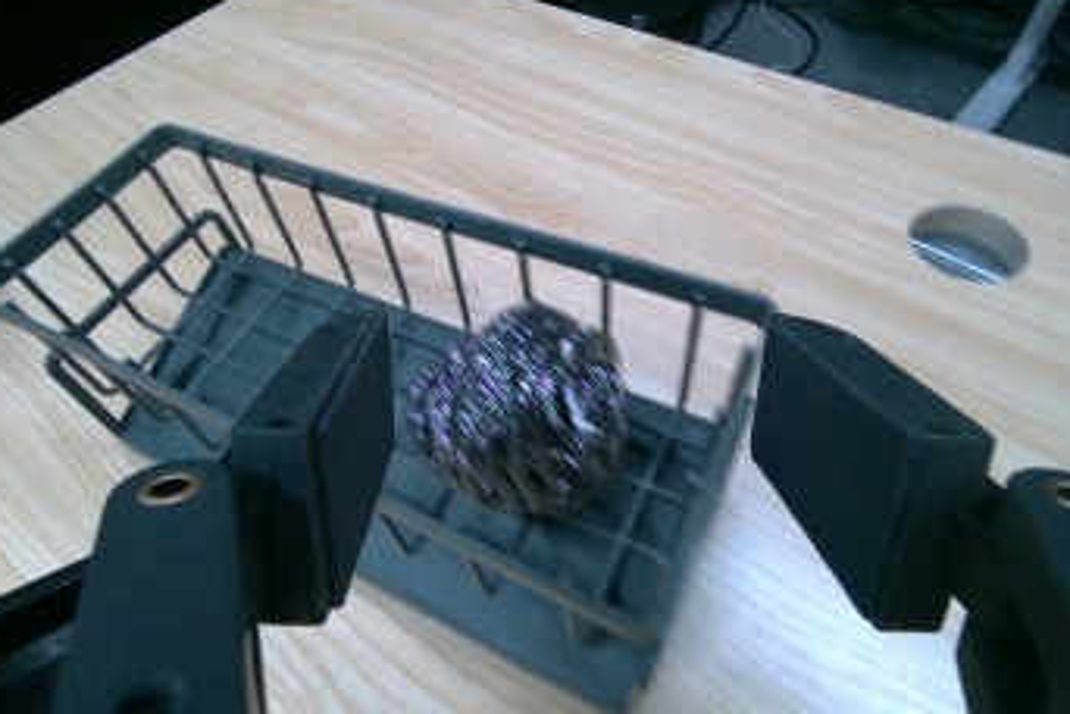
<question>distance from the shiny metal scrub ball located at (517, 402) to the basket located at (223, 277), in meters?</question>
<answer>0.171 m</answer>
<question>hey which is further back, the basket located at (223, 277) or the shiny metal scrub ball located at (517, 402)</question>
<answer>The basket</answer>
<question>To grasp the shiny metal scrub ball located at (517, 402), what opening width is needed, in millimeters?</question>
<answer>56 mm</answer>
